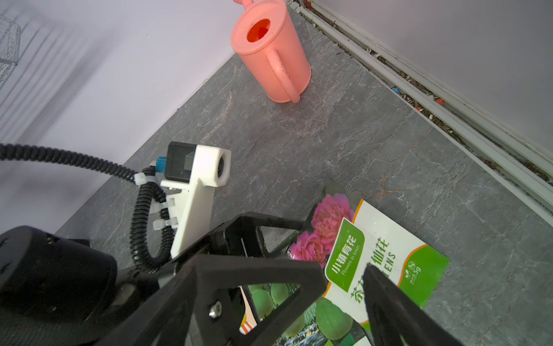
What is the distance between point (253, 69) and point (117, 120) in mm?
416

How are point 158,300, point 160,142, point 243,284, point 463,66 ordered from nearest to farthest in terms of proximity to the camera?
1. point 158,300
2. point 243,284
3. point 463,66
4. point 160,142

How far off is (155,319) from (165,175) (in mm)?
84

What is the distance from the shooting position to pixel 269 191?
0.322m

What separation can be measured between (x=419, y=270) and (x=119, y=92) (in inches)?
24.85

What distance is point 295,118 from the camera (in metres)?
0.342

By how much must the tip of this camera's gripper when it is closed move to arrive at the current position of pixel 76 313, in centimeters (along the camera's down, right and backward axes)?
(1.9, -10.5, -0.5)

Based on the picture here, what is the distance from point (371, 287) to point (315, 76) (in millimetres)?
336

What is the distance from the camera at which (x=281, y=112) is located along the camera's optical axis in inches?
14.19

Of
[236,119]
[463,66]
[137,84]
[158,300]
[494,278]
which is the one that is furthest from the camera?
[137,84]

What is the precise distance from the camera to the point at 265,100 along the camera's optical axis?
389 millimetres

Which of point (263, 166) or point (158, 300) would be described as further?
point (263, 166)

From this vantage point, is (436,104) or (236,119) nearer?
(436,104)

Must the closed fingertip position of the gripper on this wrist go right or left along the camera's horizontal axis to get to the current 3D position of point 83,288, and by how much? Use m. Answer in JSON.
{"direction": "left", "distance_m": 0.105}

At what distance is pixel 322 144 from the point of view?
1.001ft

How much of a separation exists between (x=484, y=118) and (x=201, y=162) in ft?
1.036

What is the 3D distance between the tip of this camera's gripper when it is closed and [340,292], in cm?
11.3

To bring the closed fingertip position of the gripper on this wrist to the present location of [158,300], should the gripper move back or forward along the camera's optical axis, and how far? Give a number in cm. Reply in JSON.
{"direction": "back", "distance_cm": 2.2}

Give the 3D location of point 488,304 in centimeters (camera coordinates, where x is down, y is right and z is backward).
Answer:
(12.0, 19.8, -18.2)

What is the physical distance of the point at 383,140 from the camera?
268 millimetres

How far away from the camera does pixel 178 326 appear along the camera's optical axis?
0.273 ft

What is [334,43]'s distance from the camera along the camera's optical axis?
35.7 centimetres

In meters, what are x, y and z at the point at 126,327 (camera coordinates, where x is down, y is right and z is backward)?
(0.048, -0.049, -0.063)

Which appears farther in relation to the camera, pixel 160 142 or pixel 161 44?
pixel 160 142

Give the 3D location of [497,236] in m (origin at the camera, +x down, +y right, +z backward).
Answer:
(0.063, 0.219, -0.192)

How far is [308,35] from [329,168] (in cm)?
26.8

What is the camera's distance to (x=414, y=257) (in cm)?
19.9
